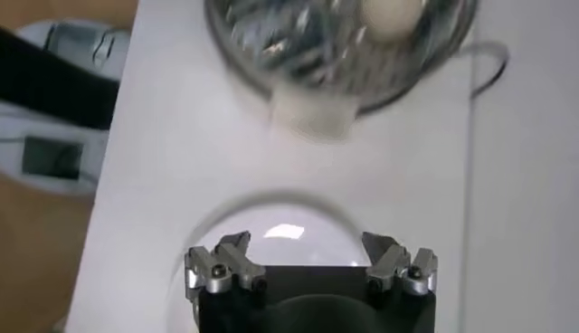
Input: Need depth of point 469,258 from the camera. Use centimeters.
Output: 48.1
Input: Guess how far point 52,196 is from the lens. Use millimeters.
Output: 1065
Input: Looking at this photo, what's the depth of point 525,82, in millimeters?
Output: 530
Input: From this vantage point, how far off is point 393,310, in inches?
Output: 5.3
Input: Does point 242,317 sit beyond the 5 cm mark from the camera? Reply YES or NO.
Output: YES
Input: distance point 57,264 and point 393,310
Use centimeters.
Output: 130.2
